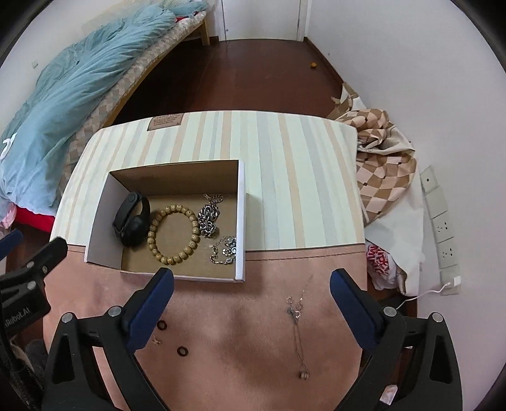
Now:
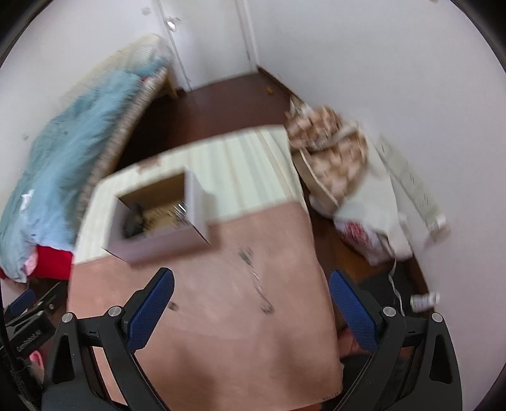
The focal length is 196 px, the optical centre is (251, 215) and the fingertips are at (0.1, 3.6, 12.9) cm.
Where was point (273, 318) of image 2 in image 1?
[306, 385]
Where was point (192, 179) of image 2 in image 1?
[241, 181]
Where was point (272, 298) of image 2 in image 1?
[310, 364]
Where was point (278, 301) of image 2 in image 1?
[316, 368]
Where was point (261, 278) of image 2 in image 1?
[304, 340]
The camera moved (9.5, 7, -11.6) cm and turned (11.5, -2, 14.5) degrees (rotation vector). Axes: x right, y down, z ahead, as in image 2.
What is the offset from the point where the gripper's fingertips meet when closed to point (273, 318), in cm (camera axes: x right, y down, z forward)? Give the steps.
Match in image 1: (306, 385)
Lens distortion: too large to triangulate
Depth by eye: about 23.8 cm
Right of the camera: about 3.0 cm
Down from the camera: about 14.1 cm
From the fingertips = (right, down, depth) - fingertips = (3.0, 14.1, 23.8) - (0.1, 3.6, 12.9) = (2.9, 10.5, 10.9) cm
If I closed now, would that point be between the fingertips? no
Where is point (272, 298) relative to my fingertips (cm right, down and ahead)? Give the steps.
Match in image 1: (310, 364)
Lens distortion: too large to triangulate
Depth by eye: about 25.4 cm
Right of the camera: about 2.9 cm
Down from the camera: about 11.7 cm
From the fingertips = (right, down, depth) - fingertips = (2.9, 11.7, 25.4) - (0.1, 3.6, 12.9) = (2.8, 8.1, 12.5) cm
If I closed now, would that point be between the fingertips? no
